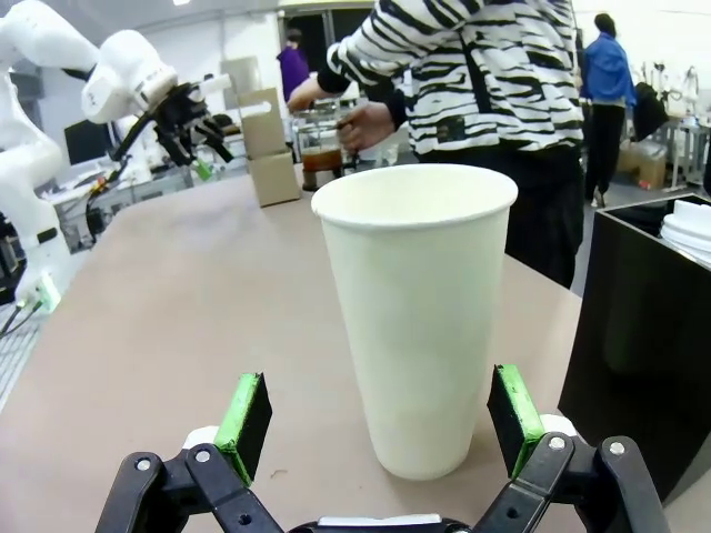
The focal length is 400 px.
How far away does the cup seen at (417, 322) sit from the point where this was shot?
0.156m.

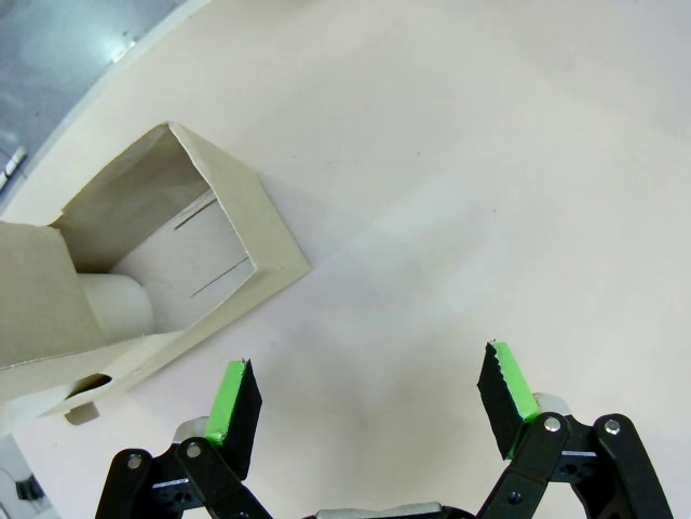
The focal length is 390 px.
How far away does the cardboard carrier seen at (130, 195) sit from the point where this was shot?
0.200m.

